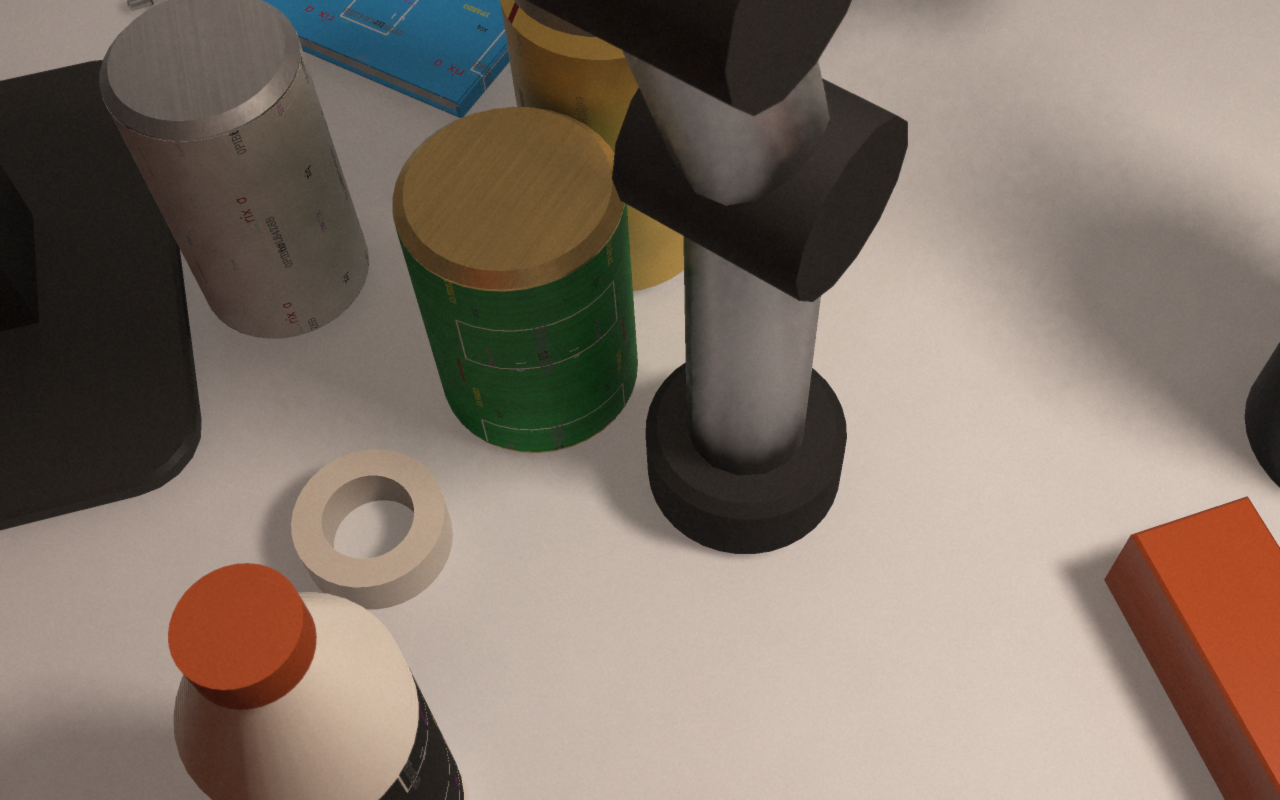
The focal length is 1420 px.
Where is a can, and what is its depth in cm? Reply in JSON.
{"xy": [522, 275], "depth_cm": 42.9}
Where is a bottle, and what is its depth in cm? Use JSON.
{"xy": [298, 697], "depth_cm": 32.6}
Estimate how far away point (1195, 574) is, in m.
0.45
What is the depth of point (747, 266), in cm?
36.2
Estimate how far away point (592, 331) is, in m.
0.47
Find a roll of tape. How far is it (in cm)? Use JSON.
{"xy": [356, 490], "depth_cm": 50.4}
